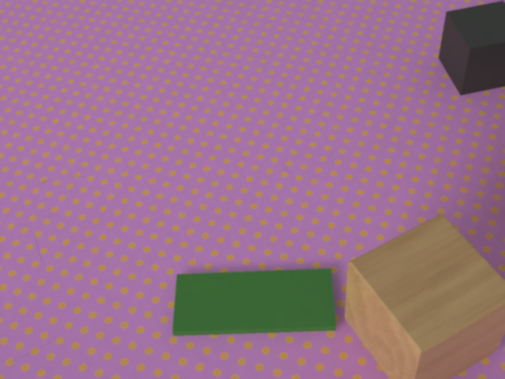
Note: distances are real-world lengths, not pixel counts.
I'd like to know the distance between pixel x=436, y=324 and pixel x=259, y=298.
About 3.5 in
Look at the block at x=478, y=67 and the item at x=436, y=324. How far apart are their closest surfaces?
About 4.8 in
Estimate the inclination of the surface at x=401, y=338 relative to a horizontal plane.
About 90 degrees
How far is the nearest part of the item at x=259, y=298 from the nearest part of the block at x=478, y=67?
About 5.5 in
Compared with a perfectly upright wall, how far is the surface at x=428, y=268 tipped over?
About 90 degrees
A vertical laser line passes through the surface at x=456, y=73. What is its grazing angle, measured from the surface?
About 0 degrees
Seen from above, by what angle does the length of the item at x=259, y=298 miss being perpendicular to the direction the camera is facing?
About 0 degrees
